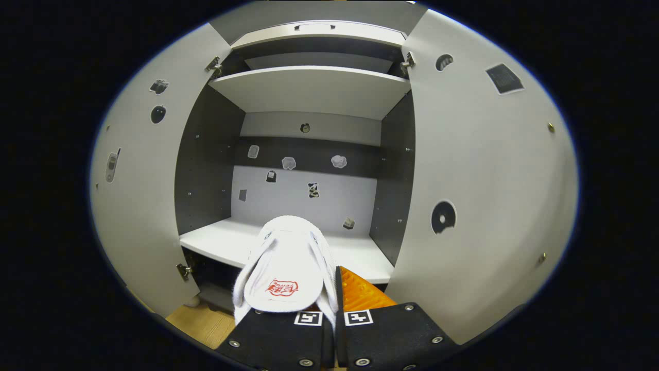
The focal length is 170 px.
[INFO] lens-to-spot at (403,128) distance: 32.2 cm
[INFO] the spot at (466,151) distance to camera: 12.4 cm
[INFO] nearer of the spot at (354,209) and the spot at (337,70): the spot at (337,70)
[INFO] nearer the camera, the spot at (350,129) or the spot at (356,88): the spot at (356,88)
[INFO] range the spot at (241,195) to the spot at (354,209): 39.9 cm
[INFO] the spot at (241,195) depth value: 52.5 cm
